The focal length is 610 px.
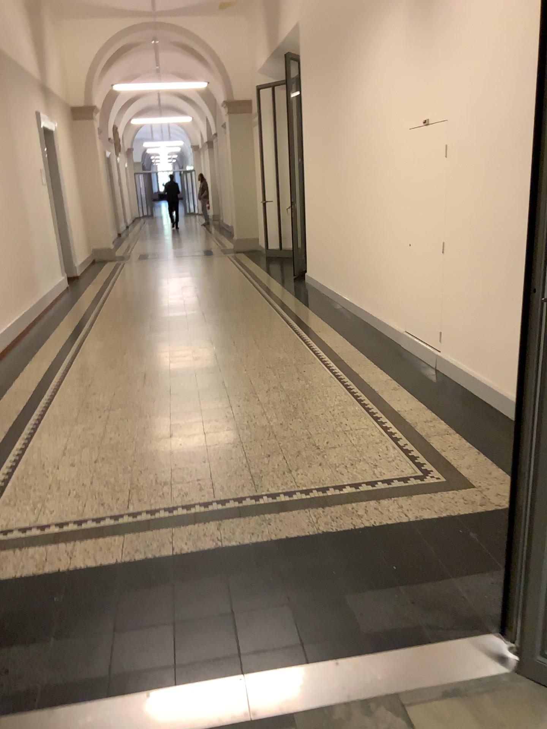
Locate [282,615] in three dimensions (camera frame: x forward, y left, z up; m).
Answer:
(2.07, -0.03, -0.86)

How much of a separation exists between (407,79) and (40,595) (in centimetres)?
421

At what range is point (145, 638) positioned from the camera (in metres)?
1.99

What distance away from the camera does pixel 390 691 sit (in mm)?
1738

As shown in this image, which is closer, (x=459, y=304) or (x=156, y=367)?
(x=459, y=304)

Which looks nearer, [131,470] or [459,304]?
[131,470]

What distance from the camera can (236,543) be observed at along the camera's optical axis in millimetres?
2496

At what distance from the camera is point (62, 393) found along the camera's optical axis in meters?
4.47

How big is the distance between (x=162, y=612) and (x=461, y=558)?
3.68 ft

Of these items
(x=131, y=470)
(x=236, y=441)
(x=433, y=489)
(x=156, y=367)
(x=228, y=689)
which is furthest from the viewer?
(x=156, y=367)

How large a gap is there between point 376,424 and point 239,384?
1224mm

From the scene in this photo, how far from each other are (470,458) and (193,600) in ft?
5.40

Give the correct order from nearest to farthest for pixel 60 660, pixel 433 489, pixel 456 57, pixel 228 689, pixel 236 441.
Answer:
pixel 228 689, pixel 60 660, pixel 433 489, pixel 236 441, pixel 456 57

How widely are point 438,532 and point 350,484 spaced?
0.55 m

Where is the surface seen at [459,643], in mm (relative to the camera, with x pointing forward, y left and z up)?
(1901, -574, -878)

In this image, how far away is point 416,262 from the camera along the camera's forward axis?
4.75m

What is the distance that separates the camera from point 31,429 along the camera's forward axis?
382cm

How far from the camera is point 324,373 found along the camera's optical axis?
4.60m

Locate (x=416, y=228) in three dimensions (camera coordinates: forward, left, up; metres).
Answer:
(4.68, -1.09, 1.03)

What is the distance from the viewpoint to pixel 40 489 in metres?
3.05

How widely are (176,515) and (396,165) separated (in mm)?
3441

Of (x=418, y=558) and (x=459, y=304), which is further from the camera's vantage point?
(x=459, y=304)

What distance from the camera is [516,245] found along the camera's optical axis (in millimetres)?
3506
